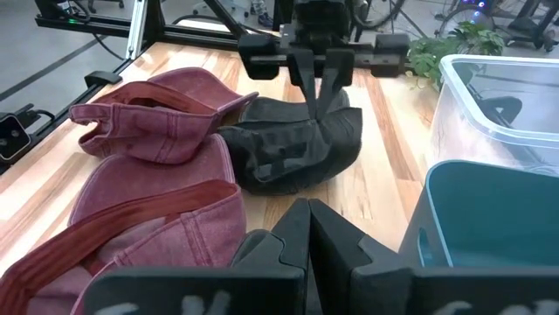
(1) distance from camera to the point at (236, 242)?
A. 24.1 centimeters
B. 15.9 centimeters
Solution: A. 24.1 centimeters
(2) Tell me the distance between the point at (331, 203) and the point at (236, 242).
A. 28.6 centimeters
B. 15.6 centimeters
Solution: B. 15.6 centimeters
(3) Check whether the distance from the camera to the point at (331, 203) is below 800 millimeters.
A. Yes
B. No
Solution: A. Yes
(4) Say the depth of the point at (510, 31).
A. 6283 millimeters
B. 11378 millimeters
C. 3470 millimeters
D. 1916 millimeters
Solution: C. 3470 millimeters
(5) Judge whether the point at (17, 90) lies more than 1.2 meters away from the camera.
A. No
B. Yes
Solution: B. Yes
